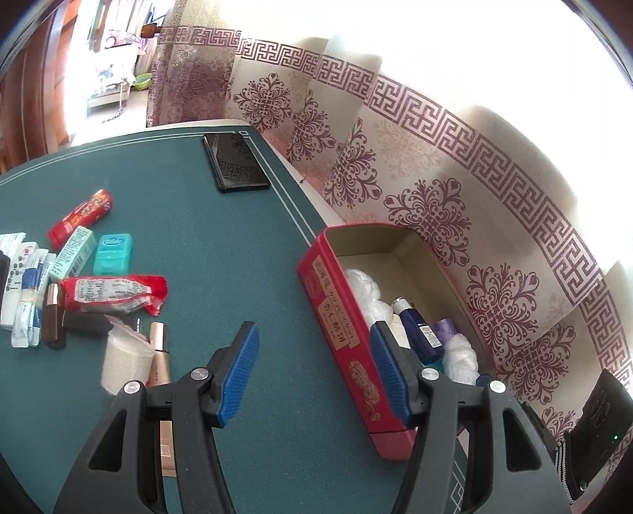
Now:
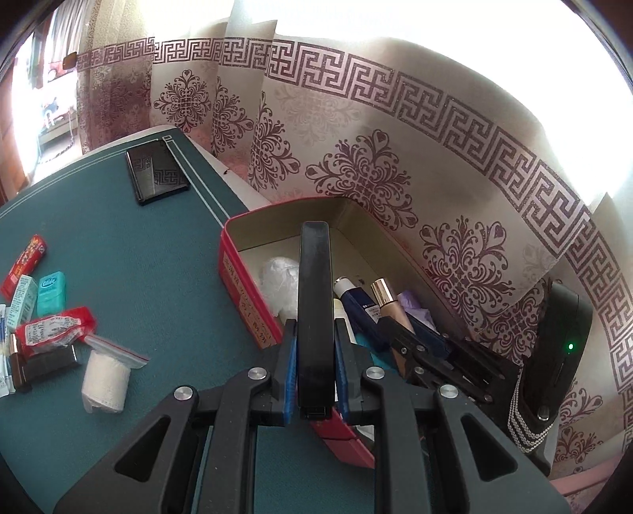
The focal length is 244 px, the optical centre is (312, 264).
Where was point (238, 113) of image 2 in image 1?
[323, 129]
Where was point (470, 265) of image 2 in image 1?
[506, 304]
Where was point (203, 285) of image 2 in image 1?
[283, 281]
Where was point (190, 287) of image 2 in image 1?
[271, 280]
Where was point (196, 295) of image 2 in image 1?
[276, 289]
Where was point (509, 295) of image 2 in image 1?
[533, 332]
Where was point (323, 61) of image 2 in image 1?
[423, 110]
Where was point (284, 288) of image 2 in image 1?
[367, 297]
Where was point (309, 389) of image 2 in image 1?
moved
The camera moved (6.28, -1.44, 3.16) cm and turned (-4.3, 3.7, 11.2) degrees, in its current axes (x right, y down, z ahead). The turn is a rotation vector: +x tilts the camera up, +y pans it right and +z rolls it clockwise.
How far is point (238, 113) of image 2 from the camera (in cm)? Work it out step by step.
Match in image 1: (323, 129)
Lens distortion: too large to triangulate
Estimated depth ≈ 31.3 cm
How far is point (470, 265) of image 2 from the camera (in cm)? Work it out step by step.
Match in image 1: (506, 304)
Lens distortion: too large to triangulate
Estimated depth ≈ 19.8 cm
